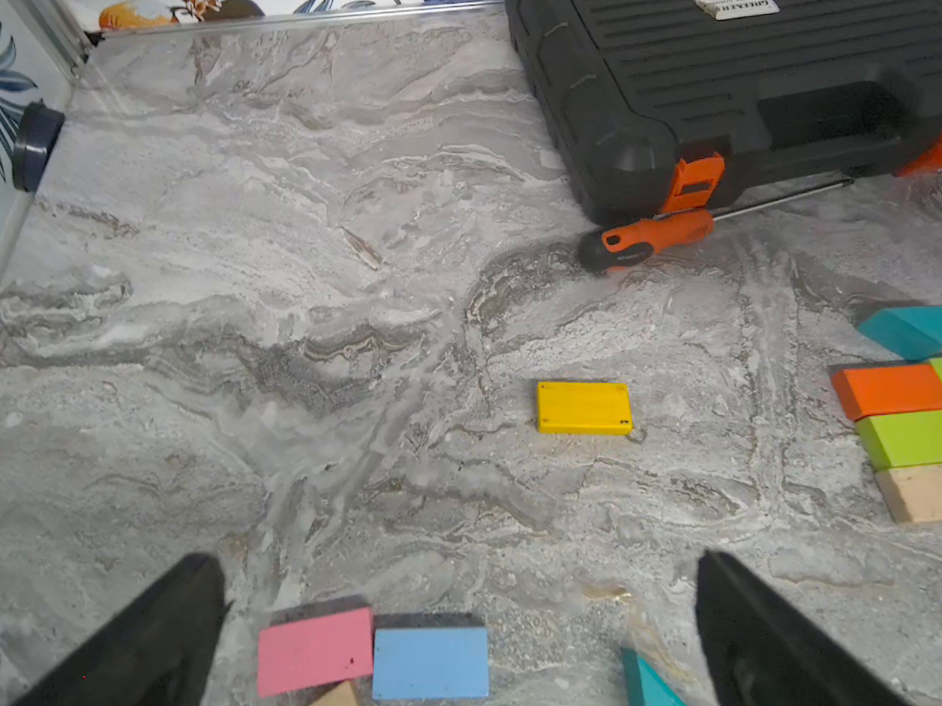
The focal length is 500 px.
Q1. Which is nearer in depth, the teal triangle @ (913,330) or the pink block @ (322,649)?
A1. The pink block

